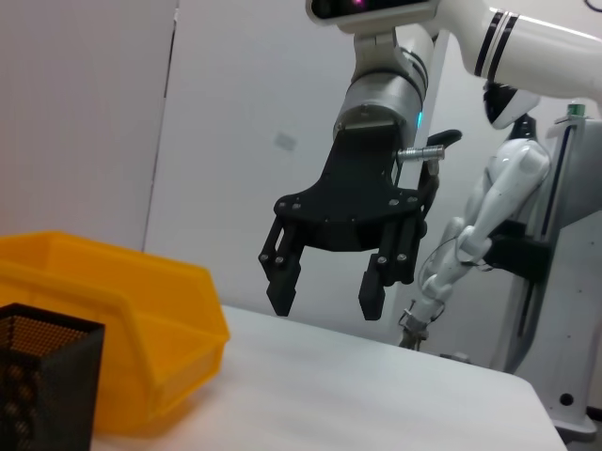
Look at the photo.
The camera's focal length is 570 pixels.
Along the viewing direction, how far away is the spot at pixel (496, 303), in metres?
roughly 2.427 m
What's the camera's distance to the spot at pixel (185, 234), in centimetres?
roughly 87.9 cm
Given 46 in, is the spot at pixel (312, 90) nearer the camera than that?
yes
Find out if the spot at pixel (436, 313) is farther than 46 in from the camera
yes
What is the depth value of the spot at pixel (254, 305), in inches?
roughly 34.3 in
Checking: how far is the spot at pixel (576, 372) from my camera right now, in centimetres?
roughly 189.2 cm
